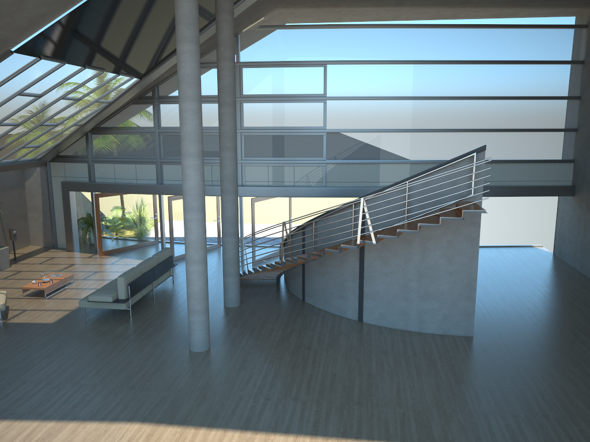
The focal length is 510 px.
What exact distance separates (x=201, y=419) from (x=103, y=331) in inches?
157

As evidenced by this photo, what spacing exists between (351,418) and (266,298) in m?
5.20

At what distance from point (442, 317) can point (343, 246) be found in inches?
100.0

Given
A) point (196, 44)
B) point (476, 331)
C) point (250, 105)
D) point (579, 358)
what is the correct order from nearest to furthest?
1. point (196, 44)
2. point (579, 358)
3. point (476, 331)
4. point (250, 105)

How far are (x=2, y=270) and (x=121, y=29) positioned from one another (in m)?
8.36

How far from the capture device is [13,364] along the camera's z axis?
8.72 meters

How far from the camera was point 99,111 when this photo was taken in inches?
563

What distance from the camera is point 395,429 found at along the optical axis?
681 centimetres

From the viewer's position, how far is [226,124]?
1070 cm

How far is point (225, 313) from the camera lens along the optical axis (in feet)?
36.2

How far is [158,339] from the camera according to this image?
31.9 feet

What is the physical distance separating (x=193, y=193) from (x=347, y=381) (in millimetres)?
3983

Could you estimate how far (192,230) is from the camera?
345 inches

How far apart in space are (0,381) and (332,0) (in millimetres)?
11042

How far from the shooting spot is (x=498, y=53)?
14.2 metres

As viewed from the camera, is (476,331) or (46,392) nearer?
(46,392)

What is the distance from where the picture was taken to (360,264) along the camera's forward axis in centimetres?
1034

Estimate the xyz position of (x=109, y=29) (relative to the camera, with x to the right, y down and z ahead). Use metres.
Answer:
(-3.52, -3.64, 9.71)

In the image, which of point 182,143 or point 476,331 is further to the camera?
point 476,331

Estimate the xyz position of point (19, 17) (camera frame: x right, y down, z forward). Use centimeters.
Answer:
(-421, -311, 780)

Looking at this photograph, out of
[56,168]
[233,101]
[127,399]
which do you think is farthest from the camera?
[56,168]

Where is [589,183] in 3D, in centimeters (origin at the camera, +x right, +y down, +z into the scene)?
(791, -100, 1371)

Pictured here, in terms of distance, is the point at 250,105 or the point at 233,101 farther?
the point at 250,105
